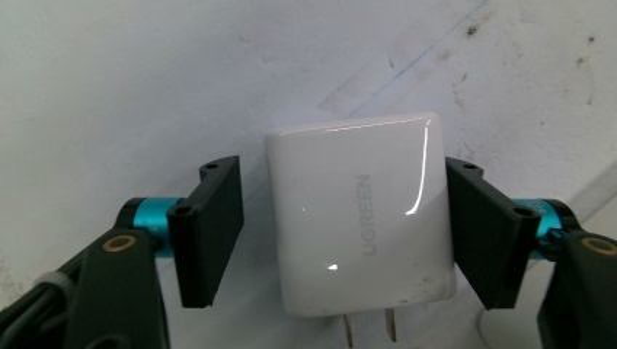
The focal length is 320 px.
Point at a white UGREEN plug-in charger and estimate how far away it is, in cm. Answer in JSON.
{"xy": [358, 169], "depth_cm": 8.0}
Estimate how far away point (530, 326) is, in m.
0.107
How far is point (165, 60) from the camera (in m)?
0.103
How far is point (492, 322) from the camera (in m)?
0.107
